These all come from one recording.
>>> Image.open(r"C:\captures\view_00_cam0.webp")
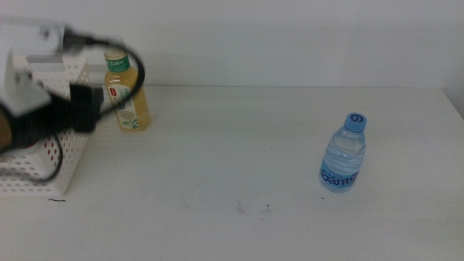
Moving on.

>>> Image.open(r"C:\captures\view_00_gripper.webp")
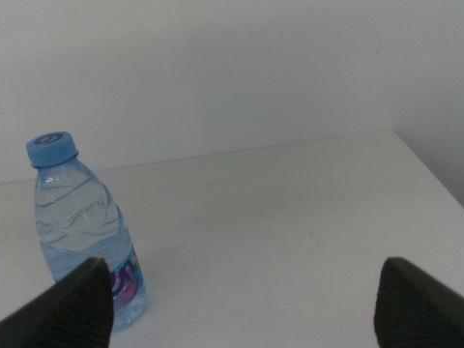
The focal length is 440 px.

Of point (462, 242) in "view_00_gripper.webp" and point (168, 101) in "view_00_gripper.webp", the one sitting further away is point (168, 101) in "view_00_gripper.webp".
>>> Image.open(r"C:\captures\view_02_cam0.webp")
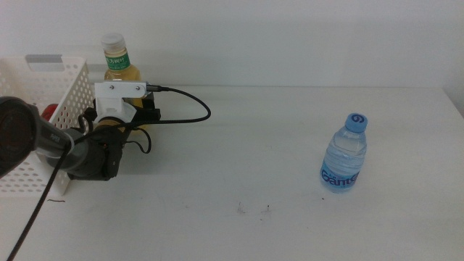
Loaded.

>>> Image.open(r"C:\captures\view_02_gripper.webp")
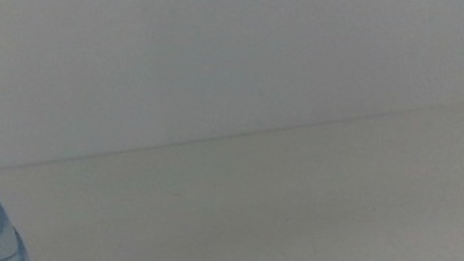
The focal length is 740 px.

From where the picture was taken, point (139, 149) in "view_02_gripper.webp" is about 64.0 cm away.
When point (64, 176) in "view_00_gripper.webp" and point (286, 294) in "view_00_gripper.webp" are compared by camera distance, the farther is point (286, 294) in "view_00_gripper.webp".
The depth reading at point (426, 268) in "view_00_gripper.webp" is 37.1 cm.
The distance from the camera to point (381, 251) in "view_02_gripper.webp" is 45.6 cm.
